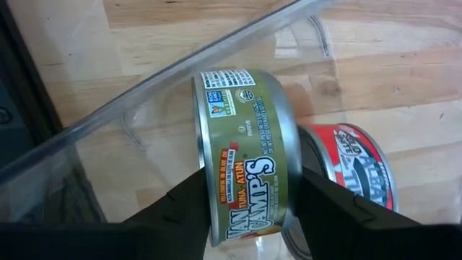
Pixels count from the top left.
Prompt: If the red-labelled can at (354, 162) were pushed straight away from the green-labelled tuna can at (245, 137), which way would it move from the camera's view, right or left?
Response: right

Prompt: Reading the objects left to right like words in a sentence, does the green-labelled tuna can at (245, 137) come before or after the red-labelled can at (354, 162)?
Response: before

